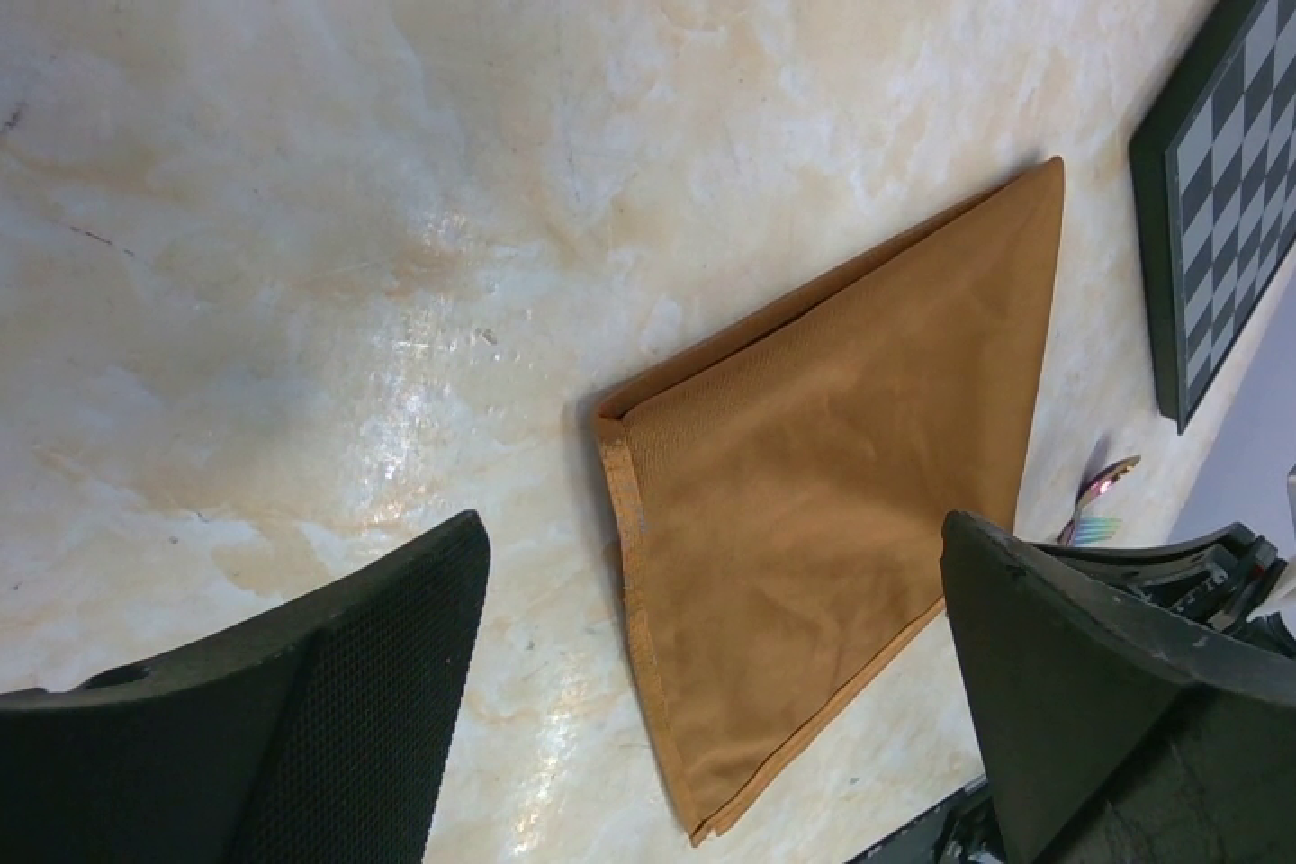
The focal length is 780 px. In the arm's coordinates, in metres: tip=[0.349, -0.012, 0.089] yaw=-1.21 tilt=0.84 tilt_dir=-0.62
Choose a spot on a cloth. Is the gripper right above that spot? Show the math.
Cloth: pixel (800, 441)
Where the gripper would land: (516, 416)
Error right in the picture ~ 0.106 m
Error up in the picture ~ -0.040 m
Picture right, in the arm's axes = (cos(yaw), sin(yaw)) = (cos(-1.21), sin(-1.21)) = (0.353, -0.936)
Picture up, in the arm's axes = (-sin(yaw), cos(yaw)) = (0.936, 0.353)
Move = error right * picture right + error up * picture up = 0.106 * (0.353, -0.936) + (-0.040) * (0.936, 0.353) = (0.000, -0.113) m
Goal = tip + move = (0.349, -0.012) + (0.000, -0.113) = (0.349, -0.125) m
Length of the move = sqrt(0.000**2 + (-0.113)**2) = 0.113 m
Lined up (within 0.02 m)? 0.113 >= 0.02, so no
